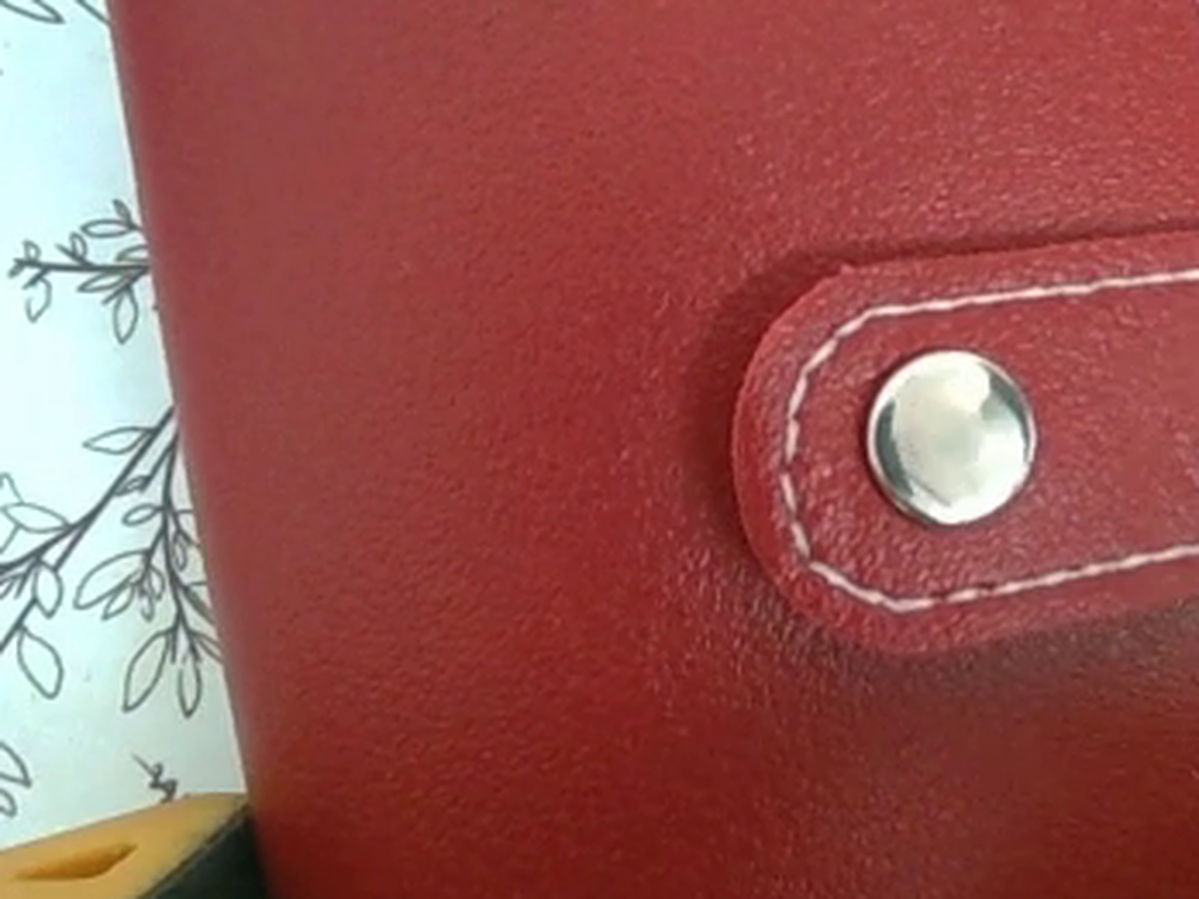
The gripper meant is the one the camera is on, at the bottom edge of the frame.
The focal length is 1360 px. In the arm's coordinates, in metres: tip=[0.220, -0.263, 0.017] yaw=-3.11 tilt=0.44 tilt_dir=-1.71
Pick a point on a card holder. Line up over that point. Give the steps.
Card holder: pixel (711, 215)
Spot straight below the gripper: (826, 856)
Error right in the picture ≈ -0.008 m
Error up in the picture ≈ 0.042 m
Picture right, in the arm's axes = (cos(yaw), sin(yaw)) = (cos(-3.11), sin(-3.11)) = (-1.000, -0.032)
Picture up, in the arm's axes = (-sin(yaw), cos(yaw)) = (0.032, -1.000)
Move = error right × picture right + error up × picture up = -0.008 × (-1.000, -0.032) + 0.042 × (0.032, -1.000) = (0.009, -0.042) m
Goal = tip + move = (0.220, -0.263) + (0.009, -0.042) = (0.229, -0.305) m
Length of the move = √(0.009² + (-0.042)²) = 0.043 m
Lined up before the move (within 0.02 m)? 0.043 ≥ 0.02, so no
